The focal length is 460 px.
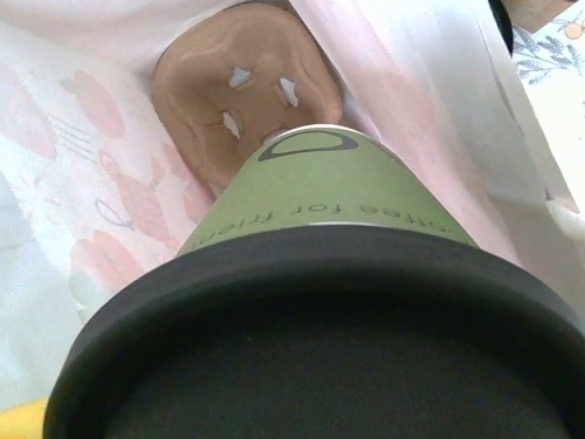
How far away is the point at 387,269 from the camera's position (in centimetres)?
5.3

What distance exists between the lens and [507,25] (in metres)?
0.28

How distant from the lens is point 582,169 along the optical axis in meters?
0.31

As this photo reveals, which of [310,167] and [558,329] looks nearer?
[558,329]

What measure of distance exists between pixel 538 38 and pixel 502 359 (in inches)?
12.68

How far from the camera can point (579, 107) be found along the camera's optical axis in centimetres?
30.8

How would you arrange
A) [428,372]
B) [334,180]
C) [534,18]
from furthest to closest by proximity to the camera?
[534,18] → [334,180] → [428,372]

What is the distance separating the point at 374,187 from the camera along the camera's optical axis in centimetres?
8.2

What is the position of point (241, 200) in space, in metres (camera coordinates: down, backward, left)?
(-0.003, -0.086, 0.009)

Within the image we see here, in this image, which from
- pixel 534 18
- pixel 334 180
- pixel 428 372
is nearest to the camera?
pixel 428 372

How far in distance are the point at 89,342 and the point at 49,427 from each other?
0.02 m

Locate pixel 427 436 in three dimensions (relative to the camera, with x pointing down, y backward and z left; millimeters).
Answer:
(22, -46, -14)

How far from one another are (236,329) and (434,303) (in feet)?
0.08

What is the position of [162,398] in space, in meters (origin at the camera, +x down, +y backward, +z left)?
(0.023, -0.058, 0.016)

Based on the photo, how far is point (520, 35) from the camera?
1.010ft

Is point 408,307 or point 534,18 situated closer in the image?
point 408,307

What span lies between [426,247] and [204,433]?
0.03 m

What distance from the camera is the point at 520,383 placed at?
0.06 metres

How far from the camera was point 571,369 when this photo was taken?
0.06m

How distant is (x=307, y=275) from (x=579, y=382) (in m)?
0.04

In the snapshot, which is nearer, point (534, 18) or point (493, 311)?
point (493, 311)

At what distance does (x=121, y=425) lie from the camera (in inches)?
2.45
